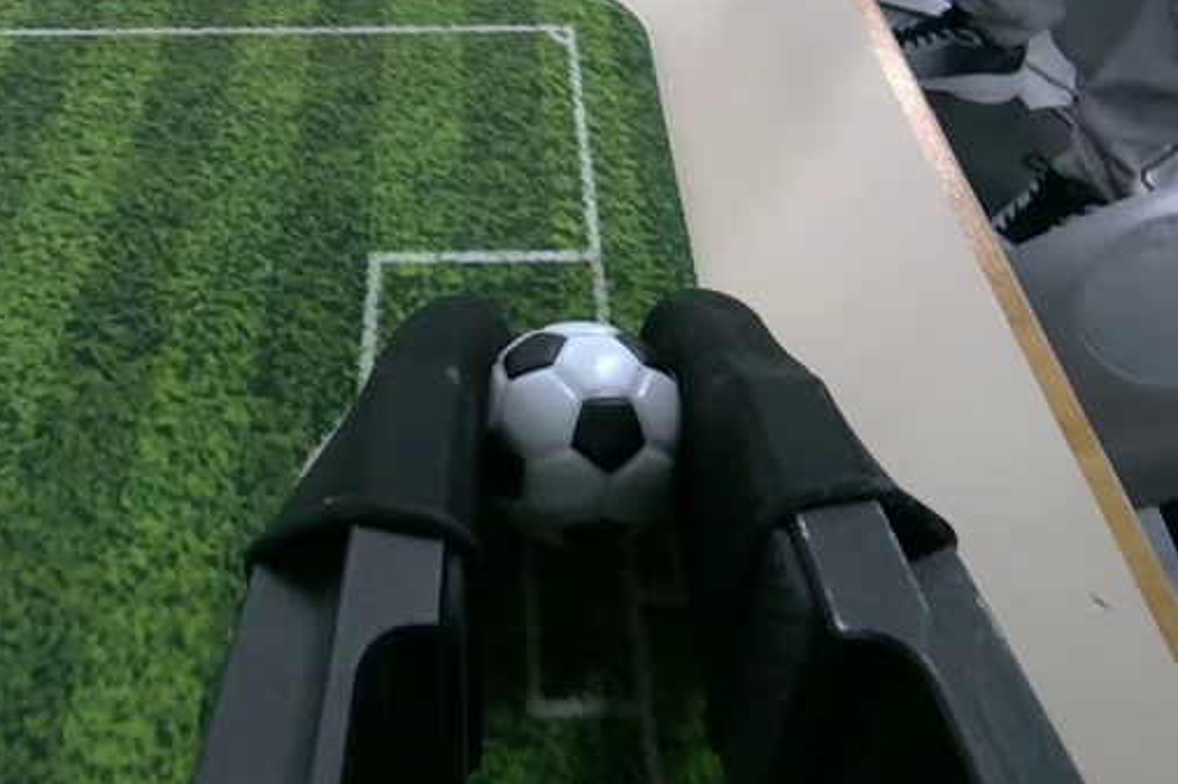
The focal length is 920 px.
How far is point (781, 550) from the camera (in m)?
0.062
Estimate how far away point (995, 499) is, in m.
0.101
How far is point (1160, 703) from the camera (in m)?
0.087
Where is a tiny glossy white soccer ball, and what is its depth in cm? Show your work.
Location: (583, 424)
Endpoints: (583, 324), (583, 543)
Span in pixels = 543 - 324 = 219 px
True span ~ 2.0 cm
Depth = focal length * true span / span in pixels = 920 * 2.0 / 219 = 8.4 cm
